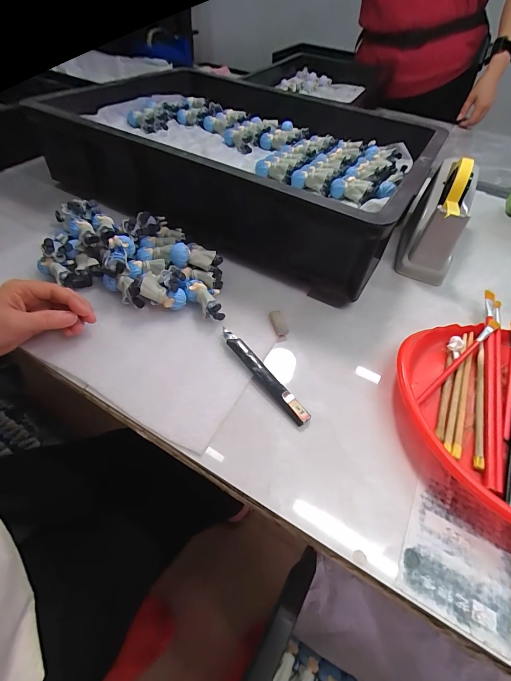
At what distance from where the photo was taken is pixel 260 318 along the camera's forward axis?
0.394m

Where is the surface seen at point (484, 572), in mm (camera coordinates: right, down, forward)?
(175, 178, 242)

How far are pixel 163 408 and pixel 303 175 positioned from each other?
0.399 m

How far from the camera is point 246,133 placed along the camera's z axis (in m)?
0.587

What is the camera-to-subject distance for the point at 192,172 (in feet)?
1.333

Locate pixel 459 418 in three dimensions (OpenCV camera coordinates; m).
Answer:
(0.204, 0.078, 0.316)

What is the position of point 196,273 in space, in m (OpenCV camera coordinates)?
(-0.076, -0.085, 0.402)

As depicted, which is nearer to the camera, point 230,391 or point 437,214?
point 230,391

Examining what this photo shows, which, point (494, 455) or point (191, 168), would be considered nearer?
point (494, 455)

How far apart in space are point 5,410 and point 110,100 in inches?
37.64

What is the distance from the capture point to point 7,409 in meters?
1.017

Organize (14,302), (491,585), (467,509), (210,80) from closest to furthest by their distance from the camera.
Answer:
(491,585) < (467,509) < (14,302) < (210,80)

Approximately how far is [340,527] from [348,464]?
0.053 metres

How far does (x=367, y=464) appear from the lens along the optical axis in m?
0.290

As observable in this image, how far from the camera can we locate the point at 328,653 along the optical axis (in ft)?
1.204

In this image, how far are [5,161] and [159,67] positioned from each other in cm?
56.0

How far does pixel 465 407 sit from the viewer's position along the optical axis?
0.327 metres

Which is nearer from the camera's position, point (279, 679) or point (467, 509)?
point (467, 509)

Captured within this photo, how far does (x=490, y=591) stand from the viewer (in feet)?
0.770

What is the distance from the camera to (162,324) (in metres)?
0.379

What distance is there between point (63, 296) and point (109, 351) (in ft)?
0.241

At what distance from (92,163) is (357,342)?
49.3 centimetres

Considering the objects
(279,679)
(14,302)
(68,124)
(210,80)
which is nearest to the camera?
(14,302)
